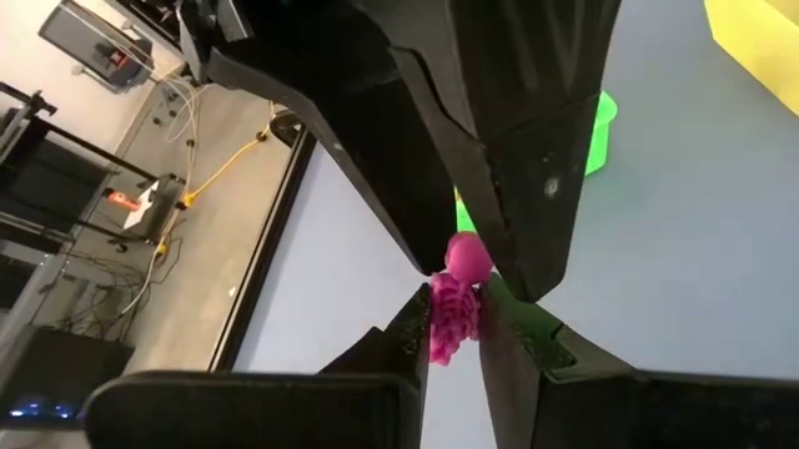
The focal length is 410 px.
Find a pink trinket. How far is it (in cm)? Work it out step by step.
Position in the image: (452, 306)
Opposite edges: (442, 365), (470, 233)
Span in pixels = sqrt((470 - 442)^2 + (365 - 233)^2) = 135 px
True span ≈ 3.5 cm
Depth = focal length * true span / span in pixels = 410 * 3.5 / 135 = 10.6 cm
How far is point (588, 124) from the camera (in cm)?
6.9
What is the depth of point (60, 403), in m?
2.27
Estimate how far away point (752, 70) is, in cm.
23.8
